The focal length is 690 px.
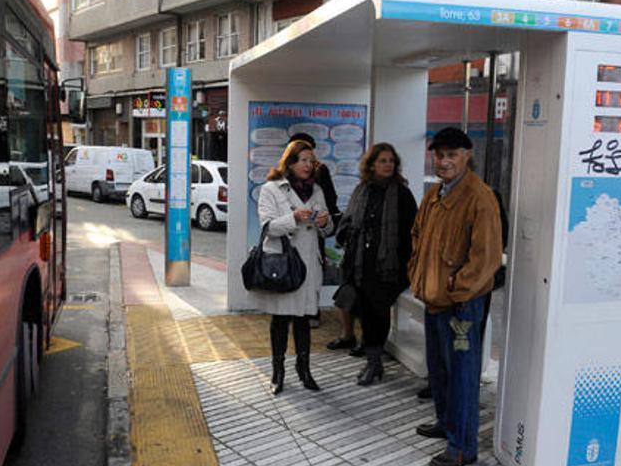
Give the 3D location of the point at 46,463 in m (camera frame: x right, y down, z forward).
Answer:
(-1.63, 1.42, 4.18)

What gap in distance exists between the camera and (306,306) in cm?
475

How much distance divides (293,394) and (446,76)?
1312cm

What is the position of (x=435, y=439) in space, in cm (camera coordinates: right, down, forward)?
(76, 126, 429)

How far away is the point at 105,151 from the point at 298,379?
17.9 meters

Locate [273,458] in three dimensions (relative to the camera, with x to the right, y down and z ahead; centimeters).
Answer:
(-22, 131, 402)

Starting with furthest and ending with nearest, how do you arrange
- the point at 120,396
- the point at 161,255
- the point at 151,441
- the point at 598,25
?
the point at 161,255, the point at 120,396, the point at 151,441, the point at 598,25

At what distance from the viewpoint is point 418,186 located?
6.72 m

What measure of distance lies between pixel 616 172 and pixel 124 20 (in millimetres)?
28267

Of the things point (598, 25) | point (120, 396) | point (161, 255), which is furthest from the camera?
point (161, 255)

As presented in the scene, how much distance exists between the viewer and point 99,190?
2139 centimetres

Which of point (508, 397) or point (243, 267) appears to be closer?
point (508, 397)

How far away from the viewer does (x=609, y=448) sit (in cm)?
381

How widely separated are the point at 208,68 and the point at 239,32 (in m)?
1.95

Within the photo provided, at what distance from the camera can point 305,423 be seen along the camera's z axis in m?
4.50

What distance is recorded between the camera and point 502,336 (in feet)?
12.8

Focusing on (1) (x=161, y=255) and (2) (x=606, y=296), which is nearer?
(2) (x=606, y=296)

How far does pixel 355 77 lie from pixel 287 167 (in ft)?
7.64

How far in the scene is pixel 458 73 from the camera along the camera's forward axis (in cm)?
1621

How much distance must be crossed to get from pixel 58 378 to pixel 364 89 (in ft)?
13.4

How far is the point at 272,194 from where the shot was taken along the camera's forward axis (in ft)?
15.4

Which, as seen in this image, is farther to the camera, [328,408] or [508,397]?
[328,408]

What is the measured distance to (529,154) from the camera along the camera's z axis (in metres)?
3.72
